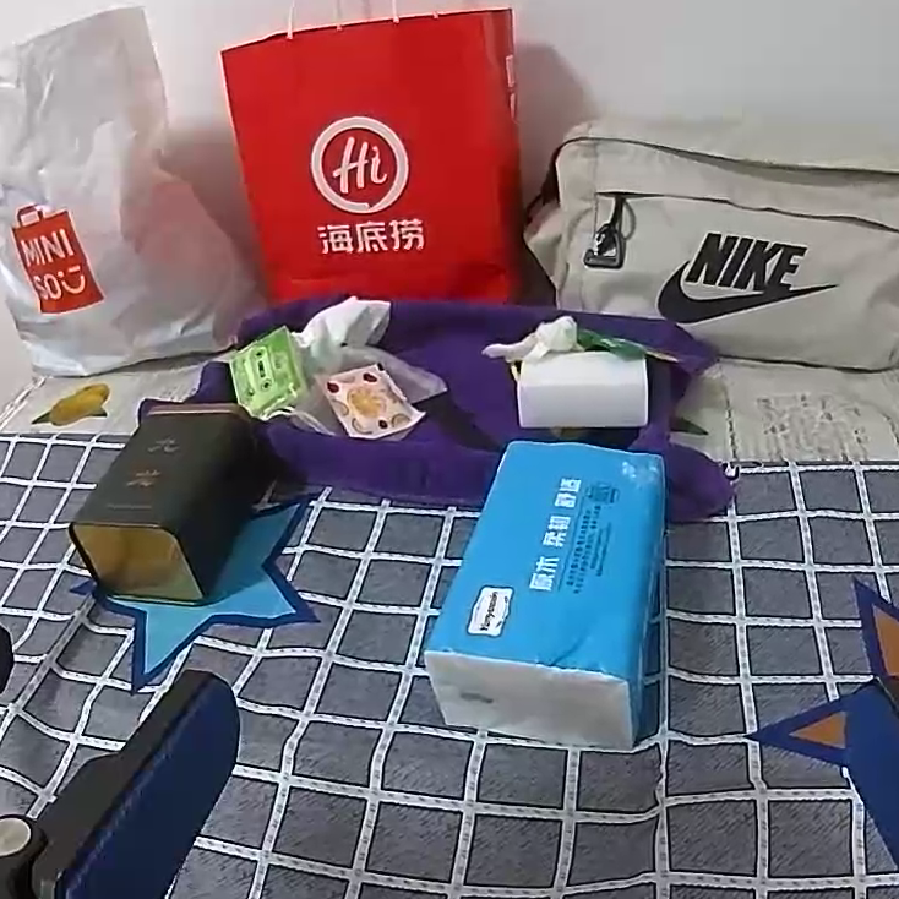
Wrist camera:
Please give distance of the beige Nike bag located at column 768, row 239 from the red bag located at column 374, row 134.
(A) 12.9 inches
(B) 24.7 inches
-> A
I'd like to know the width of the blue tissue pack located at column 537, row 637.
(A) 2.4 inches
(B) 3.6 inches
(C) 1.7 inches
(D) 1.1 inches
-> B
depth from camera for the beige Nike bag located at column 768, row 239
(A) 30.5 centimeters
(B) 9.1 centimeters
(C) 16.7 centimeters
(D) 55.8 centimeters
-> D
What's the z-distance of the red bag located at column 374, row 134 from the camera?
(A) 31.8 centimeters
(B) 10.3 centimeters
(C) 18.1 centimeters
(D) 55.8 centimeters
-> D
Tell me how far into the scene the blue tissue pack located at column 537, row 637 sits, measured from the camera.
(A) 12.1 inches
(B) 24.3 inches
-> A
